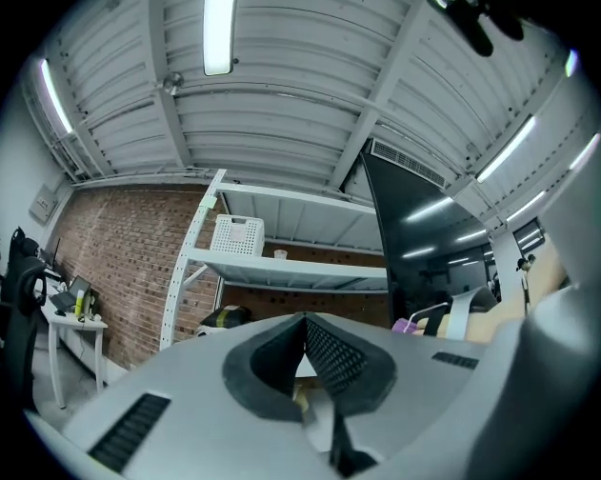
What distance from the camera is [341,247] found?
4.604 feet

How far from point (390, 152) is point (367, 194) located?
22.34 inches

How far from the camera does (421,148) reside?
1265 millimetres

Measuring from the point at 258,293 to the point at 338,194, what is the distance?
138.1 cm

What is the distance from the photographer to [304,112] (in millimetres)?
1147

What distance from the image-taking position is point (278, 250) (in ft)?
2.381

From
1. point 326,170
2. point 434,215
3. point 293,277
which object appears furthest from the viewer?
point 326,170

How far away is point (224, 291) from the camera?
106.0 cm

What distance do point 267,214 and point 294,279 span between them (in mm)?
486

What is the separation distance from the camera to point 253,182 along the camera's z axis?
1.576 meters

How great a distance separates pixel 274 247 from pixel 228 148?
1.350 metres

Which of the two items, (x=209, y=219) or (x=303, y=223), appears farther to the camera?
(x=209, y=219)

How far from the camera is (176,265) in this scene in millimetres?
504

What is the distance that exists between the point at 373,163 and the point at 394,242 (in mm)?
268

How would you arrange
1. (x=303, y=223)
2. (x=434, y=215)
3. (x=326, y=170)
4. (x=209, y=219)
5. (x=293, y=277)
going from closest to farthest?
(x=434, y=215)
(x=293, y=277)
(x=303, y=223)
(x=209, y=219)
(x=326, y=170)

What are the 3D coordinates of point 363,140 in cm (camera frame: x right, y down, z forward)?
(61.0, -97.7, 117.8)

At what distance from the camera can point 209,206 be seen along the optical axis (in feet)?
2.177

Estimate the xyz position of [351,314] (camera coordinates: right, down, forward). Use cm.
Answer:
(46.7, 68.1, 117.5)

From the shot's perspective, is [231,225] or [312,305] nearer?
[231,225]

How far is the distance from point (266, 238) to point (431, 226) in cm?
118.2

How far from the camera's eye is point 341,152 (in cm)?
150.2

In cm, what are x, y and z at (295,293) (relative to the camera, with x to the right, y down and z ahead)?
(-4.1, 45.9, 117.7)

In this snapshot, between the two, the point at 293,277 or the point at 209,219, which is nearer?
the point at 293,277
